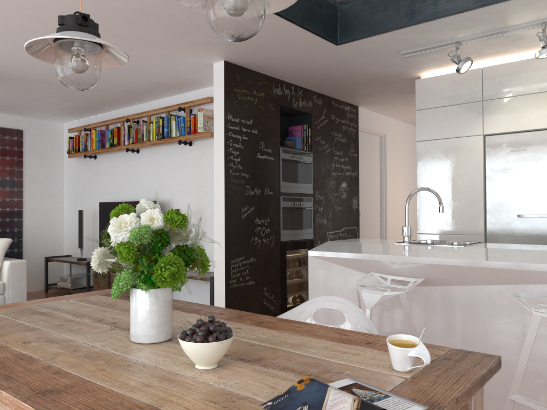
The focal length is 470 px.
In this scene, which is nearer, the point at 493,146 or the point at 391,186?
the point at 493,146

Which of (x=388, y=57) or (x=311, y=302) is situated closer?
(x=311, y=302)

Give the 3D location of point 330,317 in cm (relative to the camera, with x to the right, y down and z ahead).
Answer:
(37, 74, 311)

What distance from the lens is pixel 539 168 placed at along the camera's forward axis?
4.04 m

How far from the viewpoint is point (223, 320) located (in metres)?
1.75

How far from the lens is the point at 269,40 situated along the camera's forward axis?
3.80 metres

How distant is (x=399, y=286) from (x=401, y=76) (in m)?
2.82

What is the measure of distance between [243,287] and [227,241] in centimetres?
49

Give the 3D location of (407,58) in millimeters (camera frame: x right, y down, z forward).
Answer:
(1207, -1318, 4257)

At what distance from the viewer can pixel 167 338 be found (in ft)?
4.83

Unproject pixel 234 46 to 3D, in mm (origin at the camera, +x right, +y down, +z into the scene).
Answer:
(-320, -1313, 3914)

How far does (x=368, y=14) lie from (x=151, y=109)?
123 inches

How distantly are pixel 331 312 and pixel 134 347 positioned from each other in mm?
1893

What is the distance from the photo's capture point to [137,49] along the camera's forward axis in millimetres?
3993

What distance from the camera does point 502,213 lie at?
4.21 m

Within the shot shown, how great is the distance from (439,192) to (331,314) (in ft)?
6.80

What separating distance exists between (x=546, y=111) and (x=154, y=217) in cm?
378

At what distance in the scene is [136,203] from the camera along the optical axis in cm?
570

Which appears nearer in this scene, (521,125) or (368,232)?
(521,125)

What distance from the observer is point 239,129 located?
4.42m

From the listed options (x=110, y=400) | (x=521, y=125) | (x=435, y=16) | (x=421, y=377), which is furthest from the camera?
(x=521, y=125)

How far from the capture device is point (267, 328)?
1.64 metres

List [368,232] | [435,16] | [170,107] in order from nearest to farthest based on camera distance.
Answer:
[435,16] < [170,107] < [368,232]
